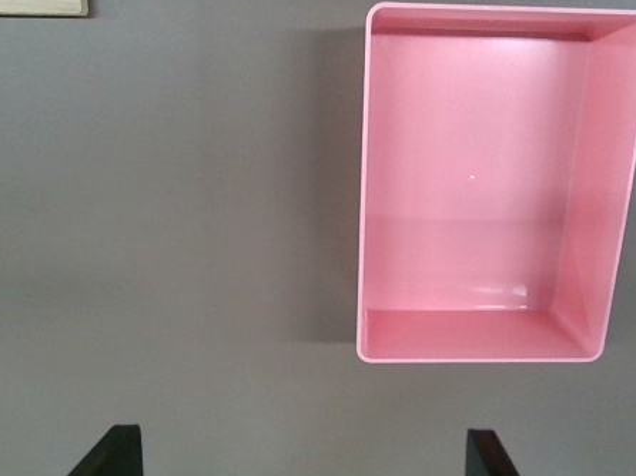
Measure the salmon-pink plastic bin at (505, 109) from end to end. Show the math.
True span ≈ 32.3 cm
Endpoints: (502, 359), (513, 7)
Span in the image = √((513 − 502)² + (359 − 7)²) = 352 px
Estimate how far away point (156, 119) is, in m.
0.553
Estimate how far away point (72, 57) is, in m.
0.533
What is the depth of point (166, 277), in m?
0.602
